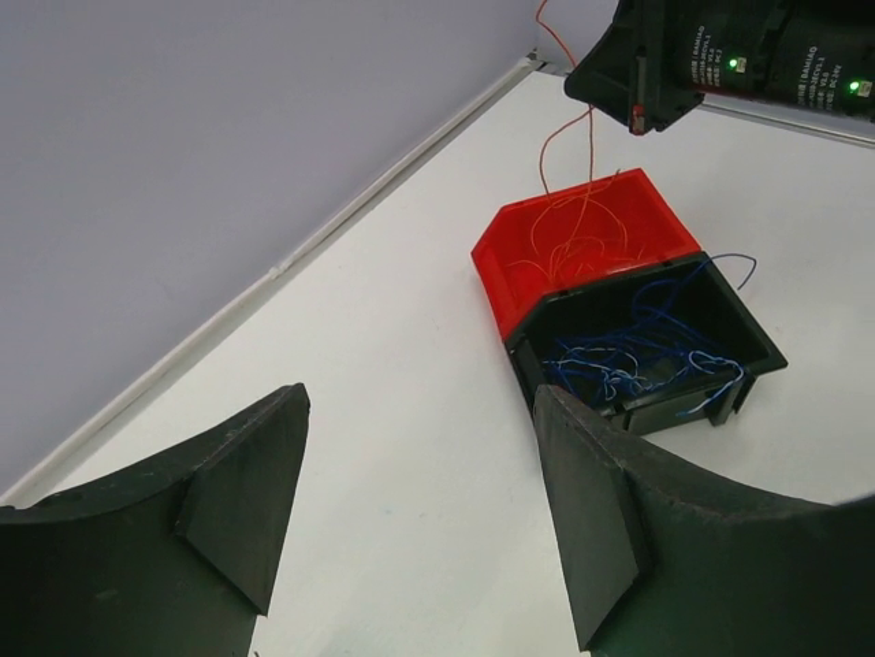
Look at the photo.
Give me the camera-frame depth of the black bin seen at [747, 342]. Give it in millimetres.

405 mm

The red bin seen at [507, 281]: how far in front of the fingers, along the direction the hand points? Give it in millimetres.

290 mm

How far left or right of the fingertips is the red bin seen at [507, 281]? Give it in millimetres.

72 mm right

